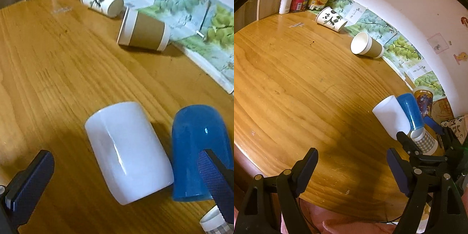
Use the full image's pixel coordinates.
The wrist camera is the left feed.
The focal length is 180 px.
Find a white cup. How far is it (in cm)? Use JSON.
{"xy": [129, 152], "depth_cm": 15.1}
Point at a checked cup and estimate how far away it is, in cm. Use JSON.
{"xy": [226, 233], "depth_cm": 10.7}
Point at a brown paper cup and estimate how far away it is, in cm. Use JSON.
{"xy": [144, 31], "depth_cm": 27.4}
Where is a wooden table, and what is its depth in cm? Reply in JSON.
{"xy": [31, 75], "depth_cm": 25.6}
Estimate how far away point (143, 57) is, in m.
0.304
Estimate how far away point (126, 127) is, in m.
0.160
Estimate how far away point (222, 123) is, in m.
0.175
